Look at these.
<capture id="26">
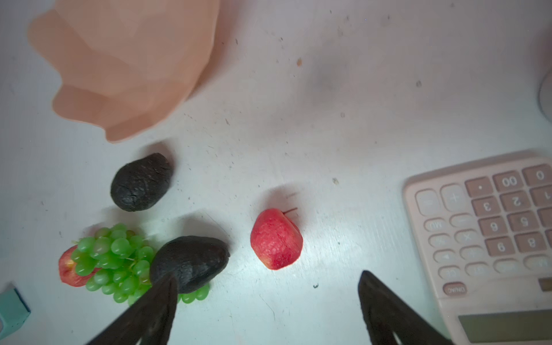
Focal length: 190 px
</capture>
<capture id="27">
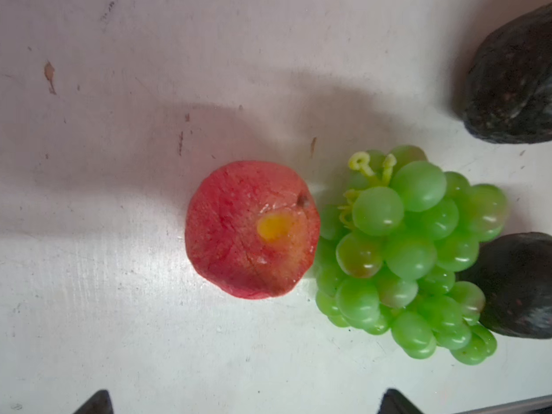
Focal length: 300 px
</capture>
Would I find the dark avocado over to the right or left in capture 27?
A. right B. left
A
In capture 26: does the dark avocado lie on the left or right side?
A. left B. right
A
